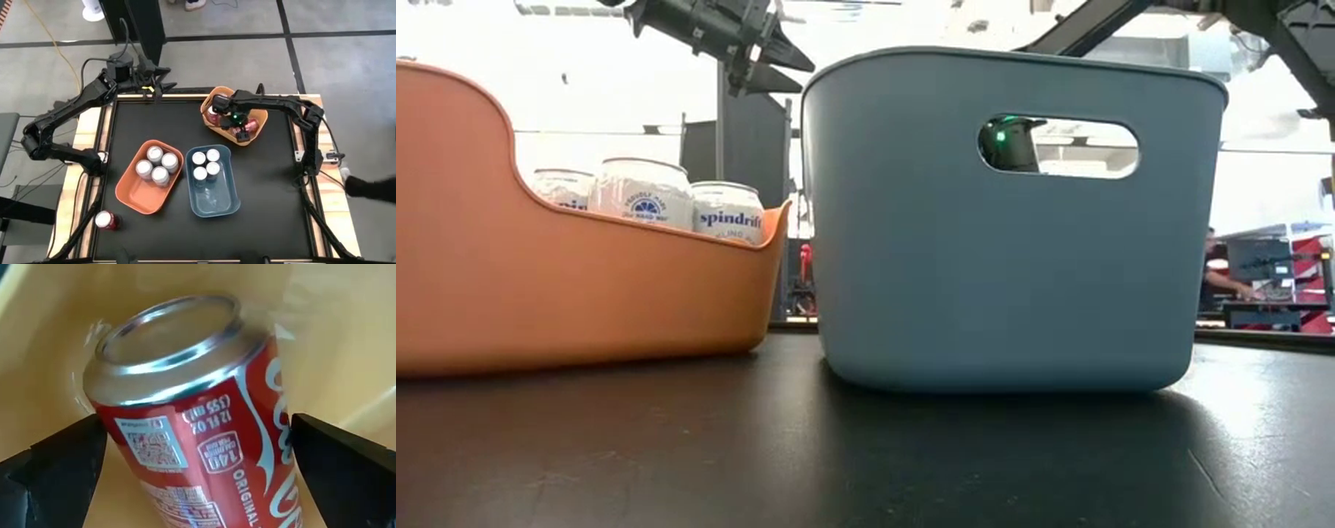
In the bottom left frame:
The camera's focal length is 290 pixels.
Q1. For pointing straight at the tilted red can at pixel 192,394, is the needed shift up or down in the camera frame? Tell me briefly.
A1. Up from the camera's view.

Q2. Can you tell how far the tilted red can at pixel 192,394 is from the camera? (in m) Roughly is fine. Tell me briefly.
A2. It's roughly 0.08 m from the lens.

